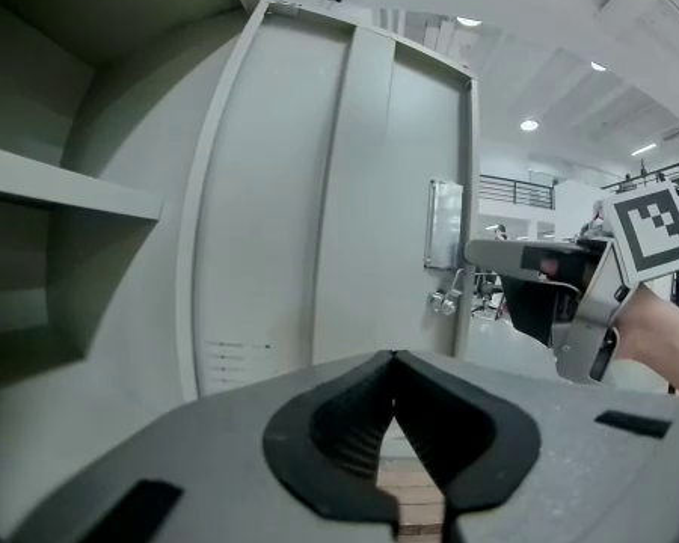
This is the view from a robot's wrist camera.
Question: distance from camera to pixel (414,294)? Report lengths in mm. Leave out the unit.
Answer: 211

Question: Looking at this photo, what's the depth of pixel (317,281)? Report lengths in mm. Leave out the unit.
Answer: 180

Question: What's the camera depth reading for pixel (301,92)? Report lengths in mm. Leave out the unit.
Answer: 167

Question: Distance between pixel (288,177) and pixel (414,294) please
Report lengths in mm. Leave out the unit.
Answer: 154

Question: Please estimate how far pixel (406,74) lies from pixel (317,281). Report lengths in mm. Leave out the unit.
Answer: 230

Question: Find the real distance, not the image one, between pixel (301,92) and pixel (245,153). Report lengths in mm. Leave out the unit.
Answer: 72

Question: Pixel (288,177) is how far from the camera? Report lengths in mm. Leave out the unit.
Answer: 175

